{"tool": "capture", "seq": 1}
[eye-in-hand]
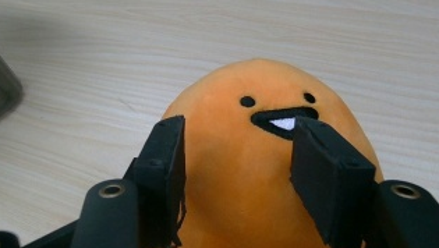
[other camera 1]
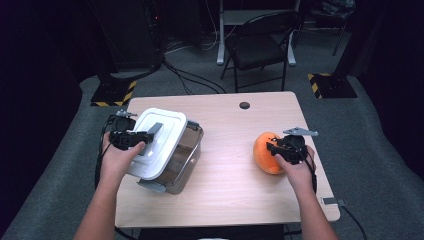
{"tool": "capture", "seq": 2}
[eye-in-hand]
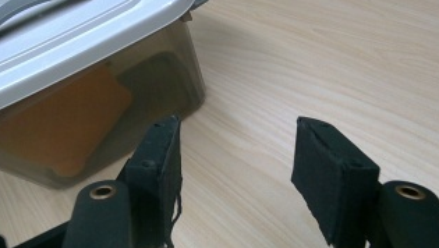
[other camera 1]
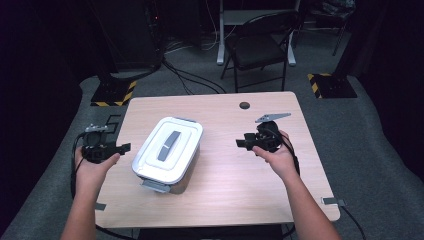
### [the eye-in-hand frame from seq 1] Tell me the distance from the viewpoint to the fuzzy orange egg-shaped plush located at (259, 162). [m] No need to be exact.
about 0.10 m

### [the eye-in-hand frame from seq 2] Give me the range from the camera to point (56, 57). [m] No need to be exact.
about 0.20 m

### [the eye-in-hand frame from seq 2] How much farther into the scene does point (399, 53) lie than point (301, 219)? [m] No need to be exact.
about 0.07 m

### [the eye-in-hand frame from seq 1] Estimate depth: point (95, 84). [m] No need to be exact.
about 0.30 m

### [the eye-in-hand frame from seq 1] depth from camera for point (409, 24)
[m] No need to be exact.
about 0.30 m

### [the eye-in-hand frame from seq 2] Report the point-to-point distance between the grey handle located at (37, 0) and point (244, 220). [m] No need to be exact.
about 0.24 m

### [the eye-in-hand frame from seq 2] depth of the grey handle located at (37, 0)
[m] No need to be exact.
about 0.23 m

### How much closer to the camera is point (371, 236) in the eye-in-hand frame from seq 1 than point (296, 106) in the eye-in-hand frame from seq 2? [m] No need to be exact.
0.23 m

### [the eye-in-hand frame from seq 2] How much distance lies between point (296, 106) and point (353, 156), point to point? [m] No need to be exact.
about 0.23 m

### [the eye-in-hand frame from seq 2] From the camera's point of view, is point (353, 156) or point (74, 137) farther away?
point (74, 137)

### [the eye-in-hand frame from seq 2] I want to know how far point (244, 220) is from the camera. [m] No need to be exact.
about 0.25 m

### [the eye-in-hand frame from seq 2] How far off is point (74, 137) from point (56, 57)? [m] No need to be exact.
about 0.08 m

